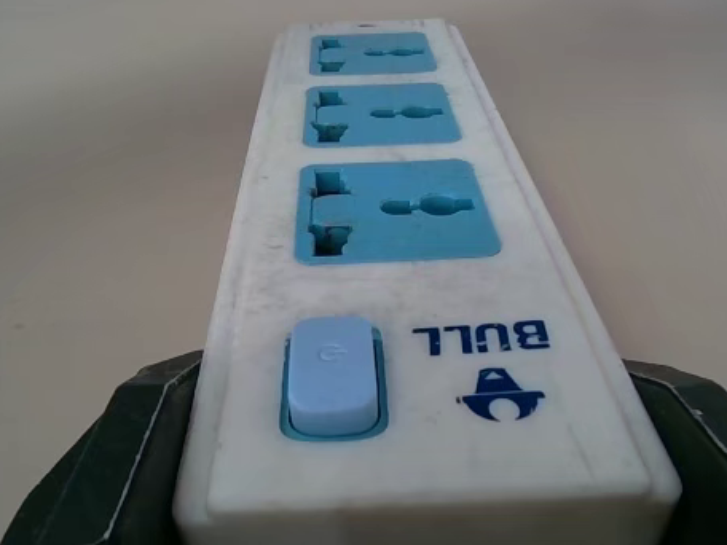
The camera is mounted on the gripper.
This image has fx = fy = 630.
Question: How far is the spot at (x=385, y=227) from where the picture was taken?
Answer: 10.6cm

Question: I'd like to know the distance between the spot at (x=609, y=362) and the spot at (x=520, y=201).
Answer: 4.2cm

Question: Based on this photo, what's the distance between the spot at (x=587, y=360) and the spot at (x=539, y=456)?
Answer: 1.6cm

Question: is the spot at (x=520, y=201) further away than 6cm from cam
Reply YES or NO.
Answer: YES

